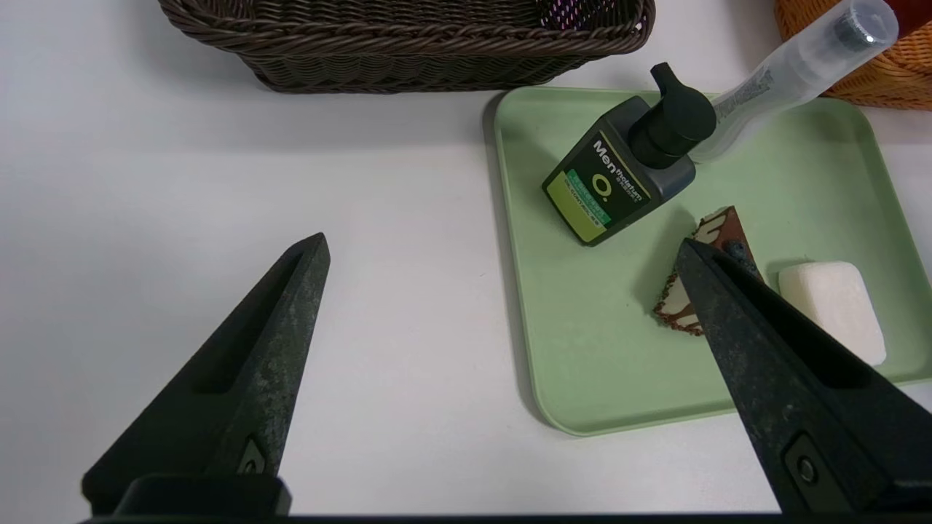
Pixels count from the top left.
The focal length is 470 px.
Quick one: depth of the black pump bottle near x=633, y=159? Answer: About 0.269 meters from the camera.
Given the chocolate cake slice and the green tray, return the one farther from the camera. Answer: I'd go with the green tray.
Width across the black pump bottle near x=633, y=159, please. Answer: My estimate is 0.062 meters.
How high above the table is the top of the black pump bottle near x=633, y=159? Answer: It reaches 0.138 meters.
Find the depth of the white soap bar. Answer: 0.365 meters or so.
